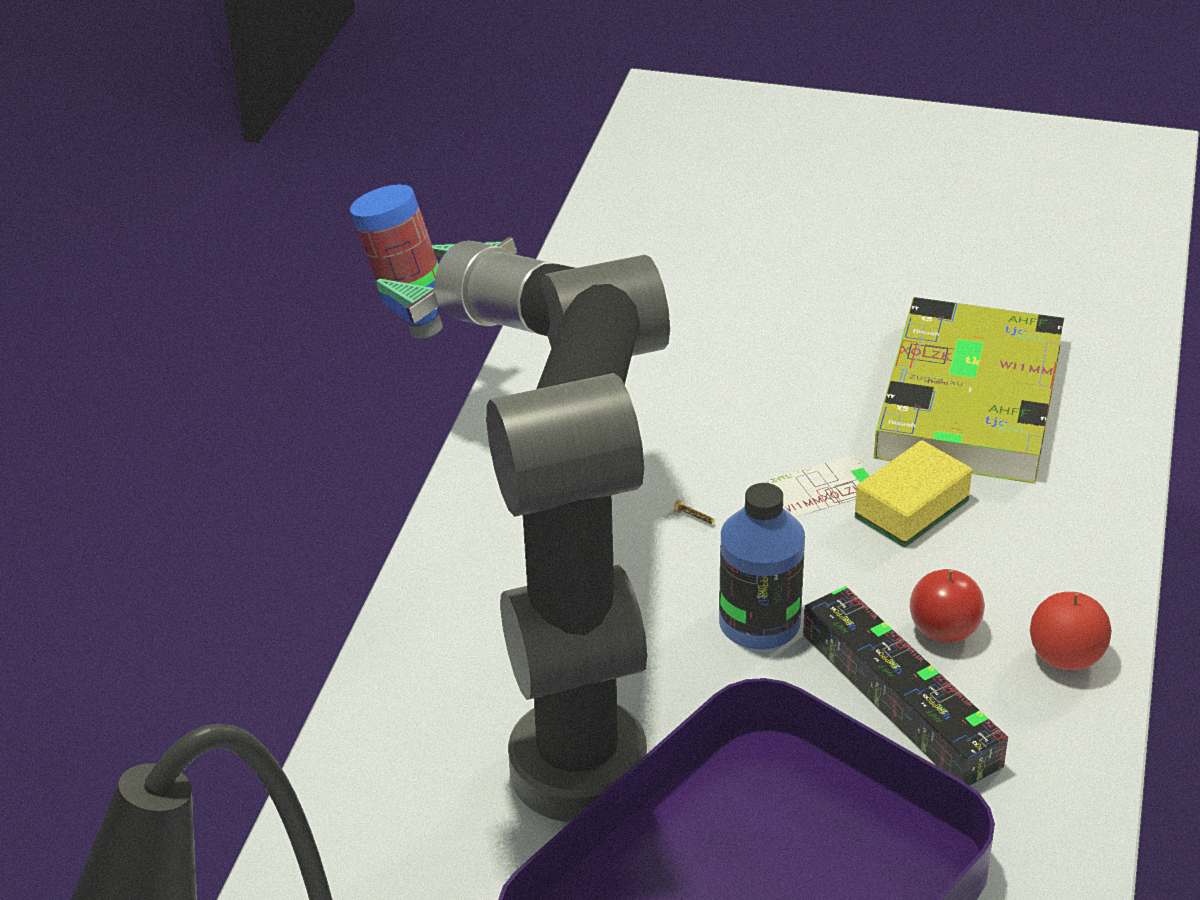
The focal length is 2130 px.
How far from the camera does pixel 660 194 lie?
2242mm

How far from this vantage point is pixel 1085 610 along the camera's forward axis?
166.1 cm

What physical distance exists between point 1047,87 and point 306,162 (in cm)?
148.1

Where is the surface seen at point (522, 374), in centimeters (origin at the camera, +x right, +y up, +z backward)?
(-7.3, 7.1, -200.5)

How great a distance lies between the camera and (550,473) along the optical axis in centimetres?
137.7

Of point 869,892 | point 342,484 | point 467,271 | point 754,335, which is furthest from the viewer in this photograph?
point 342,484

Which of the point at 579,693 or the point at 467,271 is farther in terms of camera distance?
the point at 467,271

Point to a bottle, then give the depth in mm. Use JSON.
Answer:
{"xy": [398, 247], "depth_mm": 1879}

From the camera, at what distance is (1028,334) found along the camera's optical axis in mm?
1982

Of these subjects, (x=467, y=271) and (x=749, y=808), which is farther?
(x=467, y=271)

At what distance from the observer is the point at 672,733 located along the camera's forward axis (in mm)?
1580

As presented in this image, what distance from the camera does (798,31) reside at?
175.87 inches

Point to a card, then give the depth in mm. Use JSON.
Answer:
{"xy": [821, 485], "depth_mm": 1870}

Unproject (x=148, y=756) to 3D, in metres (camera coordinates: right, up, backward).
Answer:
(-0.619, -0.420, -2.918)

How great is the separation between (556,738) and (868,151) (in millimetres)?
971

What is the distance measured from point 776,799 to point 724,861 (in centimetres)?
7.2

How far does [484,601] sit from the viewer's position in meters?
1.766

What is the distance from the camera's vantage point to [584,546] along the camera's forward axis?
1.435m

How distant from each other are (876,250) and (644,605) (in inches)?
22.39
